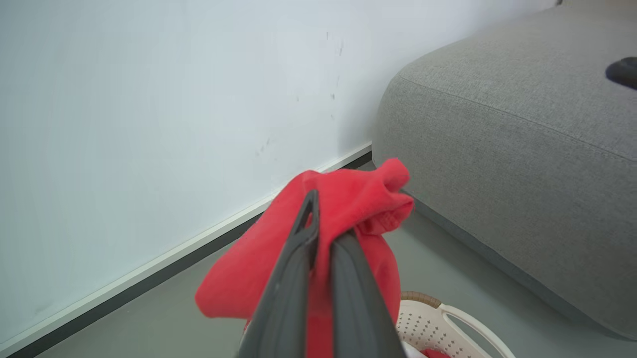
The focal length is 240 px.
- Determine whether the pale skirting board at pixel (149, 265) is positioned farther from the camera than the spot at pixel (185, 102). Return a boolean.
= True
- Can you tell how far the white wall at pixel (149, 99) is from the camera, in centimetres?
= 34.8
- I'm wondering how far the white wall at pixel (149, 99) is from the pale skirting board at pixel (149, 265). Measure in centimetres.
= 33.3
